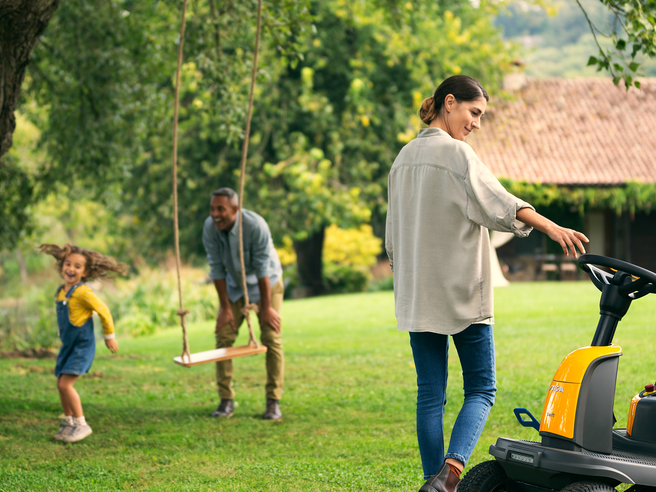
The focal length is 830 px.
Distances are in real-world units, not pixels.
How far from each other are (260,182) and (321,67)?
361 cm

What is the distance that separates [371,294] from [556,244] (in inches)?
306

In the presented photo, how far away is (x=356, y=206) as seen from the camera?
21.5 meters

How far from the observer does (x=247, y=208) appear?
22244 mm

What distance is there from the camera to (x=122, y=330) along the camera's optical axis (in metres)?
16.6

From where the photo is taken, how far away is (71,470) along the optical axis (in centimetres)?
517

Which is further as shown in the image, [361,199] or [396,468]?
[361,199]

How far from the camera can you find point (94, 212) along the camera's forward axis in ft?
107

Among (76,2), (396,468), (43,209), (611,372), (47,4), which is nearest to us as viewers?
(611,372)

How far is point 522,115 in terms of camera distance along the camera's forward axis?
82.9 ft

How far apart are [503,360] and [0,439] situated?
5.39 meters

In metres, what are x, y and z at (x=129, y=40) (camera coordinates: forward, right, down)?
(11.36, -2.70, -2.80)

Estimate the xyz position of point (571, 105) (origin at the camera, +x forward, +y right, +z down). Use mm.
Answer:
(25776, 7640, -4406)

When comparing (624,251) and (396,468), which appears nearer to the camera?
(396,468)

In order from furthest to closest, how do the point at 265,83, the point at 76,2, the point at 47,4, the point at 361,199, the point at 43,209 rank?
the point at 43,209
the point at 361,199
the point at 265,83
the point at 76,2
the point at 47,4

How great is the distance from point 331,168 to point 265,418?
1594cm

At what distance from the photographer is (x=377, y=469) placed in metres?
4.99

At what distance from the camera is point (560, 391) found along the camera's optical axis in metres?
3.43

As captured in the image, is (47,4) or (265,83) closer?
(47,4)

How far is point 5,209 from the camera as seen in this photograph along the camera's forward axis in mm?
12317

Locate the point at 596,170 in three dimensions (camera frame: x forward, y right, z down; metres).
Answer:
(23.05, 7.53, -2.11)

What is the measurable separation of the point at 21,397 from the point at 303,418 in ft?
9.20

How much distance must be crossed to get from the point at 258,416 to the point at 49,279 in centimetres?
1911
